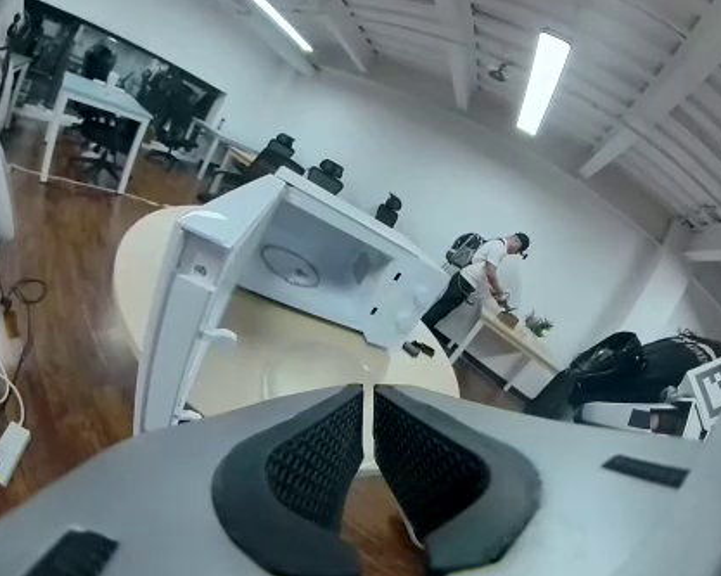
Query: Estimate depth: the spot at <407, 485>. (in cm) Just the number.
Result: 8.5
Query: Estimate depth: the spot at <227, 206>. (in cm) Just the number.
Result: 16.9
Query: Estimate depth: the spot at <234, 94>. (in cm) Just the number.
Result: 332.9
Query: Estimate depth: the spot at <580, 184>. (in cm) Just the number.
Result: 233.2
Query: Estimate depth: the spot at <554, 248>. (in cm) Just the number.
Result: 257.2
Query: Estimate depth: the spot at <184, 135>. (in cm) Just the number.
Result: 299.1
